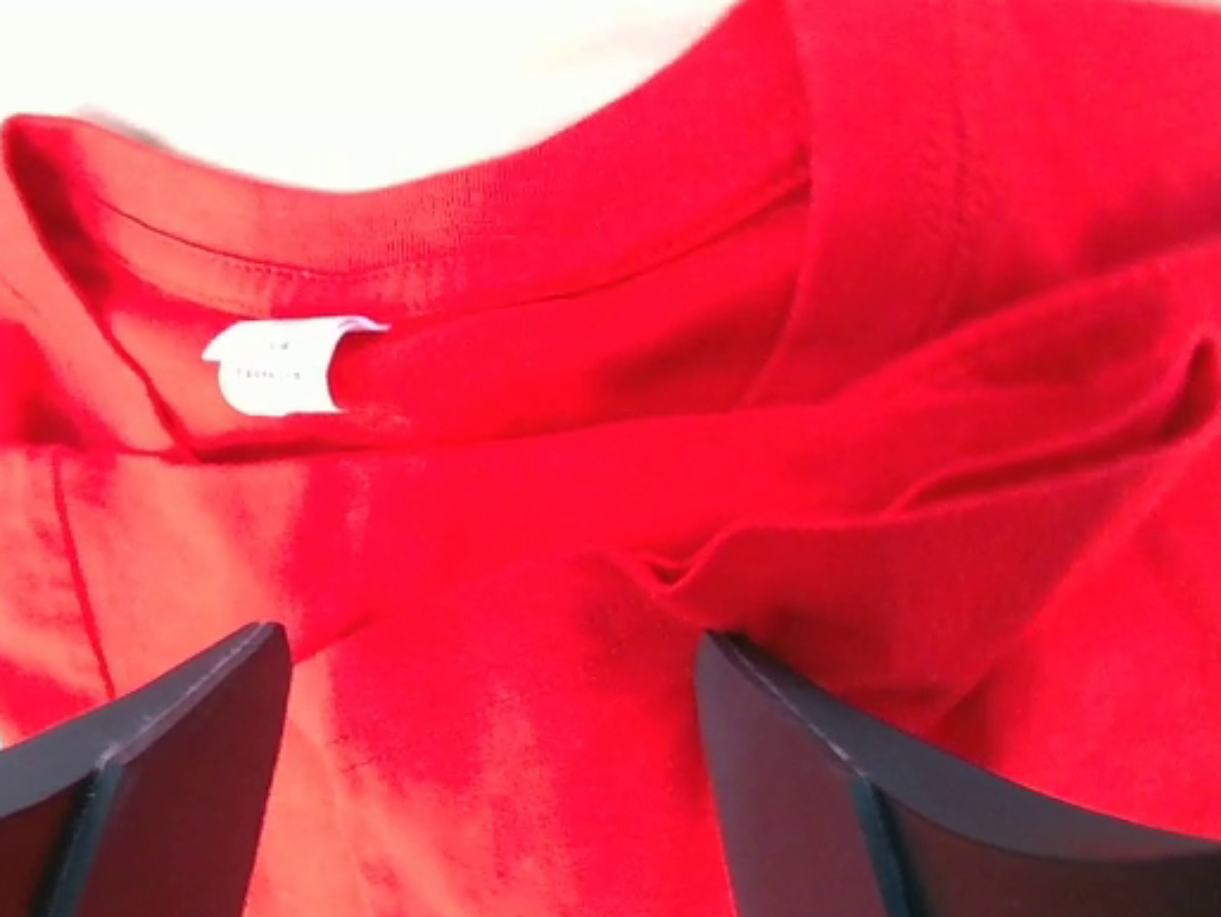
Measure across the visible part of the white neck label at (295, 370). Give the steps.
Real size ≈ 1.6 cm
Opposite edges: (293, 320), (298, 415)
Apparent size = sqrt((298 - 293)^2 + (415 - 320)^2) = 95 px
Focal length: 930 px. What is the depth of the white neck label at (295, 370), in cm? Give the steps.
Depth = focal length * real size / apparent size = 930 * 1.6 / 95 = 15.7 cm
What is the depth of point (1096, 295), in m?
0.11
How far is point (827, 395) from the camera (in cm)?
12.6
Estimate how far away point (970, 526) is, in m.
0.11
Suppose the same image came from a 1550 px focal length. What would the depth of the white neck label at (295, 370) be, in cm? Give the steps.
Depth = focal length * real size / apparent size = 1550 * 1.6 / 95 = 26.1 cm
